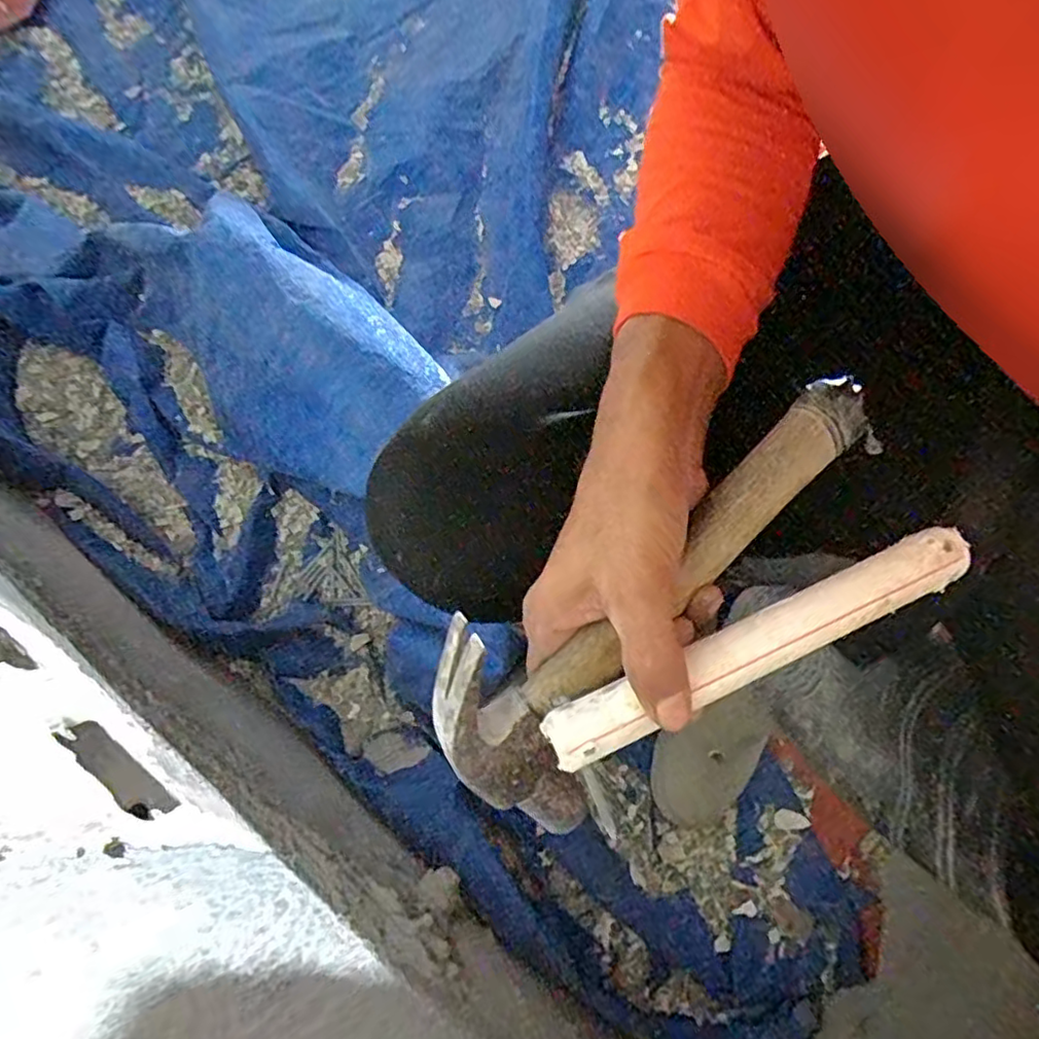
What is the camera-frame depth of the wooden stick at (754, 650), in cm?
29.0
